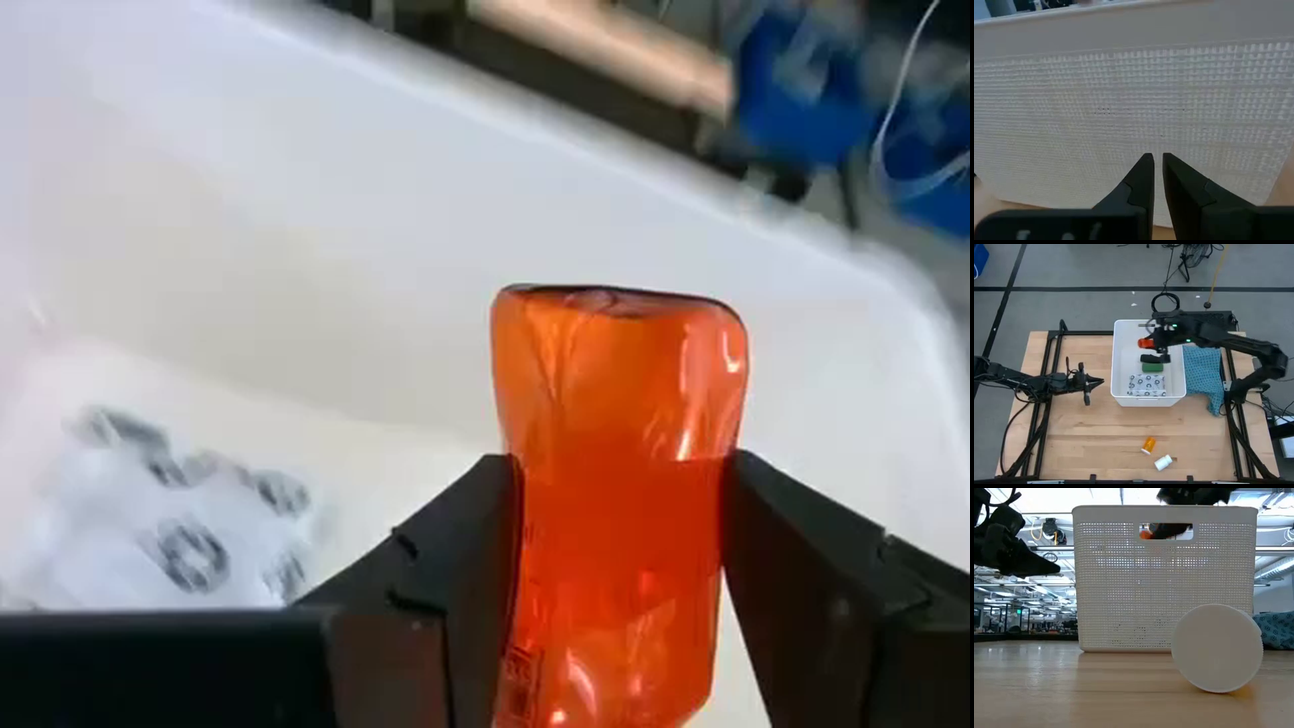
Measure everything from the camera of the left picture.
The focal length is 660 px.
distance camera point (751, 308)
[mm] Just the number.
230
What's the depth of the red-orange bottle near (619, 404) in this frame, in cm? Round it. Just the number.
10
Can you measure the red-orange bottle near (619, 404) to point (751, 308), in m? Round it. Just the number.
0.16
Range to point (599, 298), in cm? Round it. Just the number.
10
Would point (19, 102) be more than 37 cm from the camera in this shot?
No
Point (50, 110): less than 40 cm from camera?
Yes
